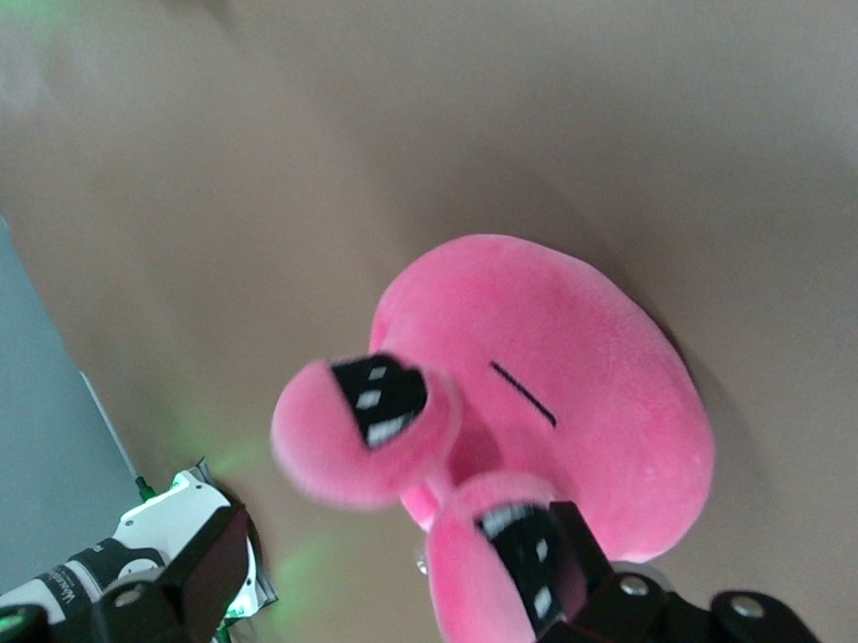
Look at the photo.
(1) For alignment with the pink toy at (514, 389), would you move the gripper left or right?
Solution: Right.
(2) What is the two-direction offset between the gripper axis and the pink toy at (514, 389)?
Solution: 4.4 cm to the right; 2.8 cm up.
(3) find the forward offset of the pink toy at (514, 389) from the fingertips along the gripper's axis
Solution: Approx. 5.0 cm.
